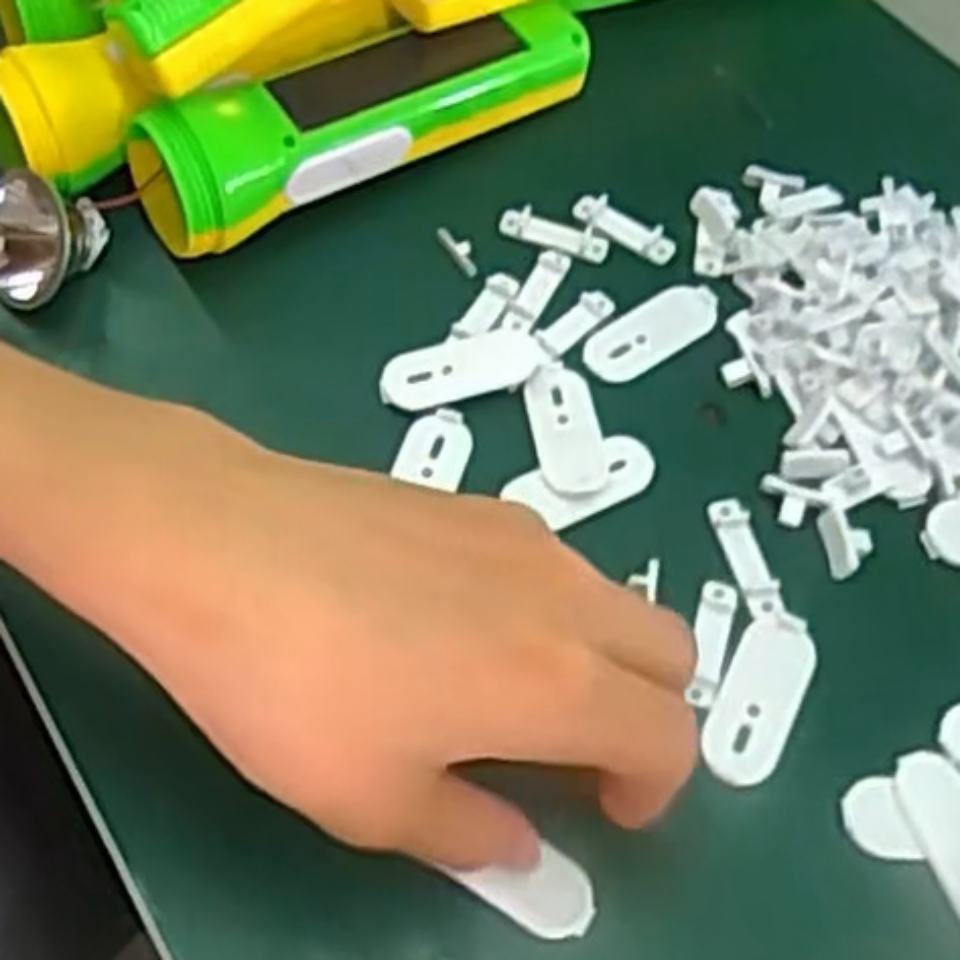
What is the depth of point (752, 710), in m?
0.360
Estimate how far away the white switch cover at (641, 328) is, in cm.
43.3
